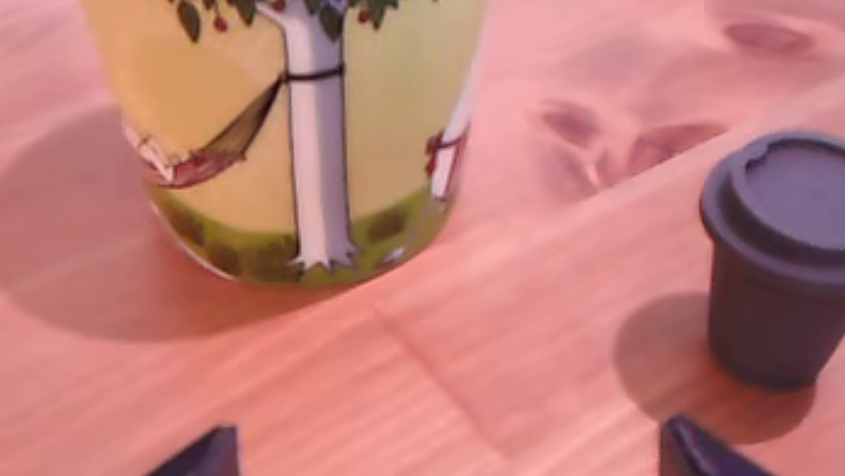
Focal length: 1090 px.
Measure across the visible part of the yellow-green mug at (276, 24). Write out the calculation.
True size ~ 7.1 cm
Edges: (91, 24), (481, 24)
Apparent size = 481 - 91 = 390 px
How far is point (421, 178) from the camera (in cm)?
21.9
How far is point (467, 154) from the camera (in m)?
0.260
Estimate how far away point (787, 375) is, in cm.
20.5
